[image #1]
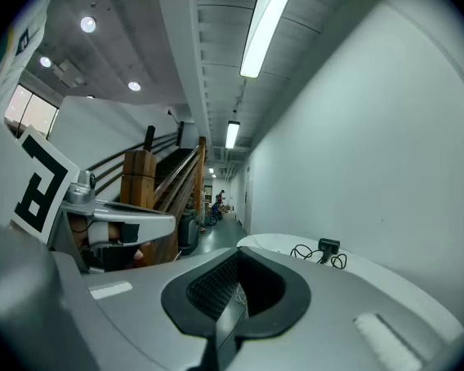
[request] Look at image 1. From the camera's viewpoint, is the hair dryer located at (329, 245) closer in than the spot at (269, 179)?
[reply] yes
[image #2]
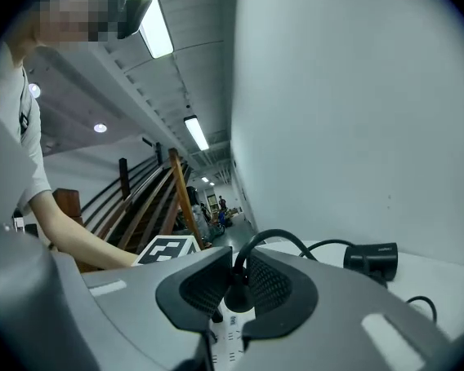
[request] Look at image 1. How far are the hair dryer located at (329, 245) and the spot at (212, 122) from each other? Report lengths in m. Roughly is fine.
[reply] 2.9
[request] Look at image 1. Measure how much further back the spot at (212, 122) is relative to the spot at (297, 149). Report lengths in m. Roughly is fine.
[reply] 1.5
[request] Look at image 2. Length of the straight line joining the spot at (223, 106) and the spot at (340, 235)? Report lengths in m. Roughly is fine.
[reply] 2.5
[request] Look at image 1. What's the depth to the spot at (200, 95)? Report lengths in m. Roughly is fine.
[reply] 1.5
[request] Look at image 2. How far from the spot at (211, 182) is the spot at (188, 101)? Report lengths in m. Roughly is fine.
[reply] 3.7
